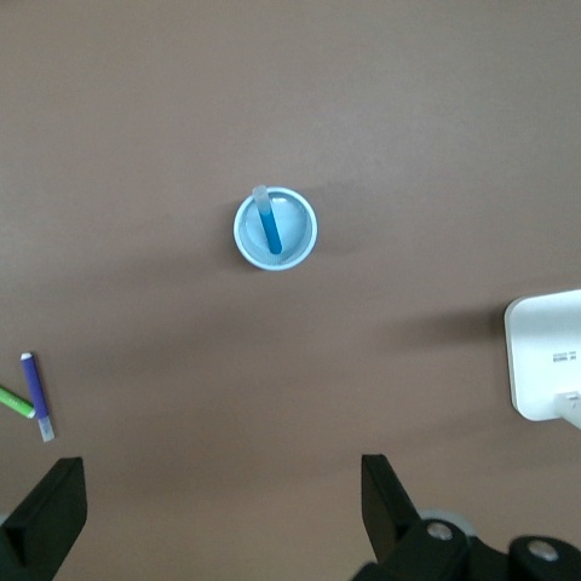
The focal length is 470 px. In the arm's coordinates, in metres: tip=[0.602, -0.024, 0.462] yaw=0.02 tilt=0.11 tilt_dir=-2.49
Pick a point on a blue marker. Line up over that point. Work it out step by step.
Blue marker: at (260, 196)
Spot straight below the gripper: (274, 273)
Offset right in the picture ~ -0.009 m
Offset up in the picture ~ 0.097 m
Picture right, in the arm's axes = (cos(yaw), sin(yaw)) = (cos(0.02), sin(0.02)) = (1.000, 0.020)
Picture up, in the arm's axes = (-sin(yaw), cos(yaw)) = (-0.020, 1.000)
Move = offset right * picture right + offset up * picture up = -0.009 * (1.000, 0.020) + 0.097 * (-0.020, 1.000) = (-0.011, 0.097) m
Goal = tip + move = (0.602, -0.024) + (-0.011, 0.097) = (0.591, 0.073) m
Distance to move = sqrt((-0.011)**2 + 0.097**2) = 0.098 m
Lined up before the move (within 0.02 m)? 0.098 >= 0.02, so no
